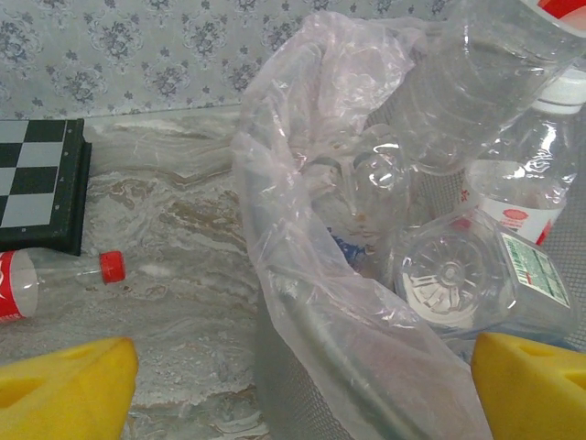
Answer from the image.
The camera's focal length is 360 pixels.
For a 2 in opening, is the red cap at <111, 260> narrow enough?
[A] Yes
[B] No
A

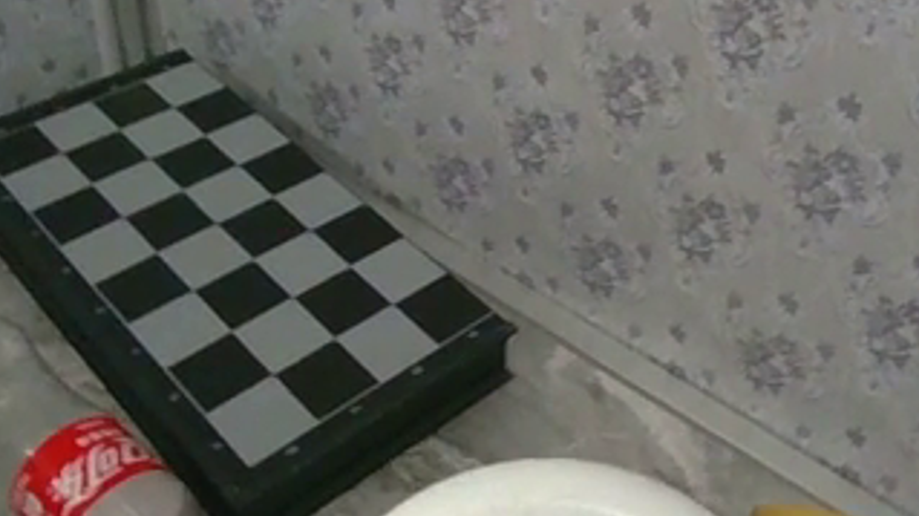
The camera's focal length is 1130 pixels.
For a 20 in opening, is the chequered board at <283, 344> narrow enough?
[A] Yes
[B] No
A

